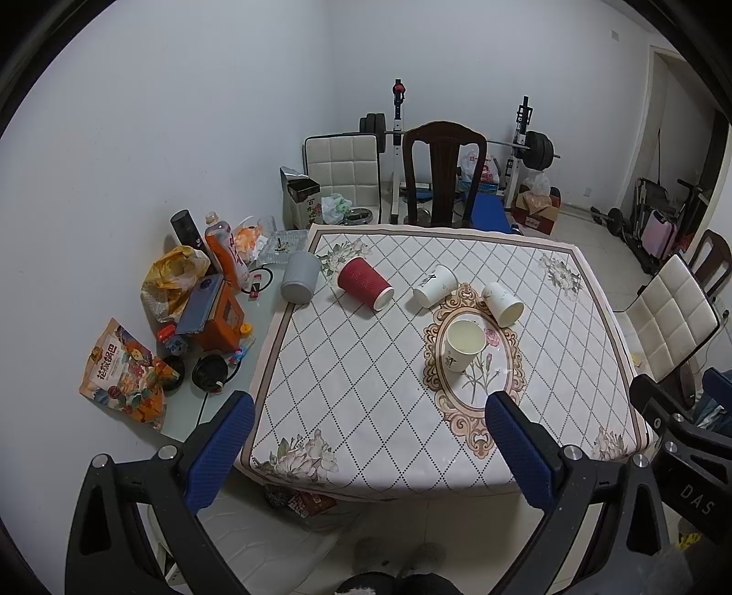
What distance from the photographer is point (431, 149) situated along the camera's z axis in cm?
114.6

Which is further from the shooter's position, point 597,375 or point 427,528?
point 427,528

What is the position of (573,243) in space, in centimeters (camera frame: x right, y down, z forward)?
(179.4, -58.4, 193.0)

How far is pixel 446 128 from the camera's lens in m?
1.073

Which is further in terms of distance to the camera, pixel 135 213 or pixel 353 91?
pixel 353 91

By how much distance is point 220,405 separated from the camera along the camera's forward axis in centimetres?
49.5

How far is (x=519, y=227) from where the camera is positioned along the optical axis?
2034 mm

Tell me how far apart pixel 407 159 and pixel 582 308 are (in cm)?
99.5

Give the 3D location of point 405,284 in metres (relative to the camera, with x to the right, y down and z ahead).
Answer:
(0.090, -0.061, 0.671)

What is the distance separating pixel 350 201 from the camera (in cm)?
140.3

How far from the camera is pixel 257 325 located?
24.48 inches

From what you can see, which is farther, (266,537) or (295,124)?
(295,124)

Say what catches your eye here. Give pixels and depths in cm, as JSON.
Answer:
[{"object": "table", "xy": [366, 393], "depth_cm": 50.0}]

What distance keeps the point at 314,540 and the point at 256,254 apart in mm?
772

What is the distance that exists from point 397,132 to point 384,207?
0.678 metres

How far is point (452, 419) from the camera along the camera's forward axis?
1.500ft

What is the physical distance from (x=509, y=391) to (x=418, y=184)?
2276 mm

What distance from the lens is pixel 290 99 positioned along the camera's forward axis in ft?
3.348
